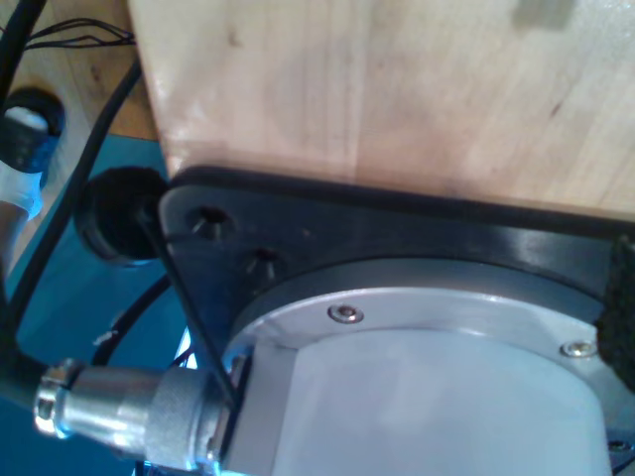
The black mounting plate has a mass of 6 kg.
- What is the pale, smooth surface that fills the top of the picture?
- It is a light wooden tabletop with visible grain.
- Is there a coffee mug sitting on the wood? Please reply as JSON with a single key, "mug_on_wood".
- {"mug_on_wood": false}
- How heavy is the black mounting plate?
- The black mounting plate has a mass of 6 kg.
- Between the black base plate located at x=396, y=227 and the silver connector located at x=118, y=406, what's closest to the camera? Answer in JSON.
- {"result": "black base plate"}
- Is the point at x=470, y=290 nearer to the point the photo was taken from than the tabletop located at x=347, y=89? Answer in JSON.
- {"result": false}
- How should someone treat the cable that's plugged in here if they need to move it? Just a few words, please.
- Gently, without yanking or kinking it.
